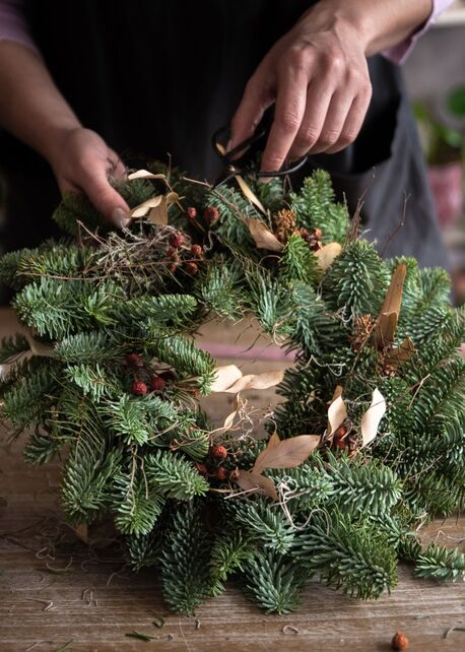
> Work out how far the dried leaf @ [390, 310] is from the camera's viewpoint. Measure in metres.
approximately 1.141 metres
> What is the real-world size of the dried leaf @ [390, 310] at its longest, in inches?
approximately 3.3 inches
